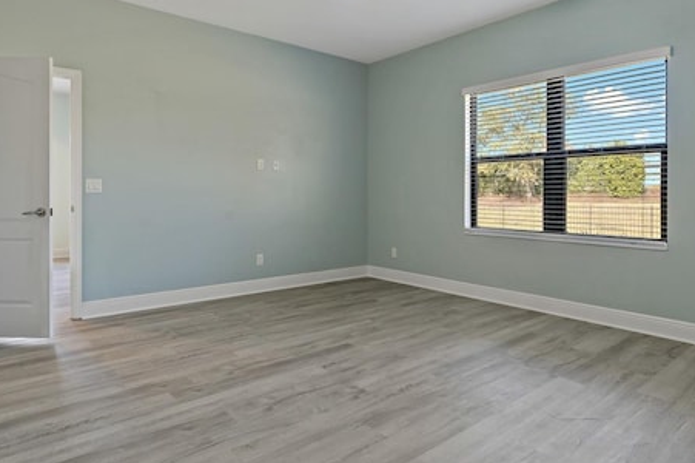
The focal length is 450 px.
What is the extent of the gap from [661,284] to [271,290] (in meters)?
3.83

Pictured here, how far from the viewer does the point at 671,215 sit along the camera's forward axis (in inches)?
138

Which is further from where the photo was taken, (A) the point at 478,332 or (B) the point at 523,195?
(B) the point at 523,195

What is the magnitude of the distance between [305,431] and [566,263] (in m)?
3.02

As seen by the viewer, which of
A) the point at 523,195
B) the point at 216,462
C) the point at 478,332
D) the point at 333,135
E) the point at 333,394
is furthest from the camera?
the point at 333,135

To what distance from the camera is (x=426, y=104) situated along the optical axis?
5.41m

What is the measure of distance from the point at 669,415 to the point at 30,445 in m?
3.08

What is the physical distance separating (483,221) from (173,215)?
129 inches

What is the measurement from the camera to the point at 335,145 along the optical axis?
5941 mm

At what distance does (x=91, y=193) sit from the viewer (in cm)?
422

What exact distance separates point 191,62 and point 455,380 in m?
3.96

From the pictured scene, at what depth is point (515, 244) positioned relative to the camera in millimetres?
4592

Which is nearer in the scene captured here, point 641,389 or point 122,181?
point 641,389

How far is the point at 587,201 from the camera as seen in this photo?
4025 mm

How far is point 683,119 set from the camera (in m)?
3.38

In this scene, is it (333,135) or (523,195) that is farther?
(333,135)

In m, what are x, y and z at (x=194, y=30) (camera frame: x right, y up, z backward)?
(-1.59, 2.12, -4.62)

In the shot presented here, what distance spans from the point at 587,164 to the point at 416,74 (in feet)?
7.88

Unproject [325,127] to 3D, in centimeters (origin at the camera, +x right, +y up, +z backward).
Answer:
(-28, 137, -582)

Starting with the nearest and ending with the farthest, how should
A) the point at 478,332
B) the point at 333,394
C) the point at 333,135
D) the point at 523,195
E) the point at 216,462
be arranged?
the point at 216,462
the point at 333,394
the point at 478,332
the point at 523,195
the point at 333,135

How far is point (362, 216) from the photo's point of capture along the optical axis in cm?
631

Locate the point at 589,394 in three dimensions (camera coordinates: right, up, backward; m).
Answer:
(1.37, -0.91, -2.61)

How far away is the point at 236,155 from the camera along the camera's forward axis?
508cm
